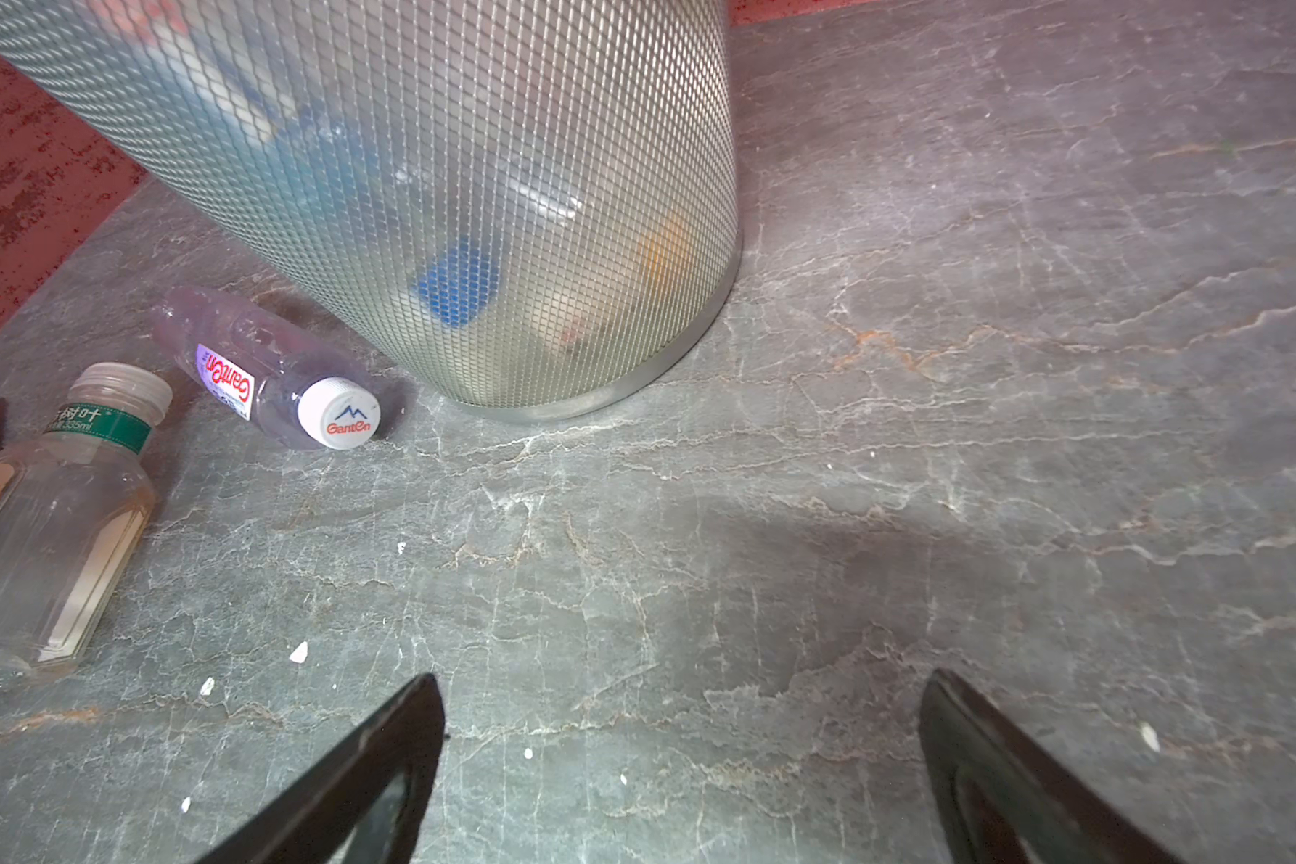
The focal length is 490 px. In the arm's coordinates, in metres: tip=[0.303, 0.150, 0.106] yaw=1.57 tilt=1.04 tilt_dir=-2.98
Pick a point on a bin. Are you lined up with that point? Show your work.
Bin: at (438, 189)
Where the gripper would land if lowered vertically: (741, 722)
Offset right in the picture ≈ -0.063 m
Offset up in the picture ≈ 0.128 m
Picture right, in the arm's axes = (cos(yaw), sin(yaw)) = (cos(1.57), sin(1.57)) = (0.001, 1.000)
Picture up, in the arm's axes = (-sin(yaw), cos(yaw)) = (-1.000, 0.001)
Move = offset right · picture right + offset up · picture up = -0.063 · (0.001, 1.000) + 0.128 · (-1.000, 0.001) = (-0.128, -0.063) m
Goal = tip + move = (0.303, 0.150) + (-0.128, -0.063) = (0.175, 0.087) m
Distance to move = √((-0.128)² + (-0.063)²) = 0.143 m
Lined up (within 0.02 m)? 0.143 ≥ 0.02, so no
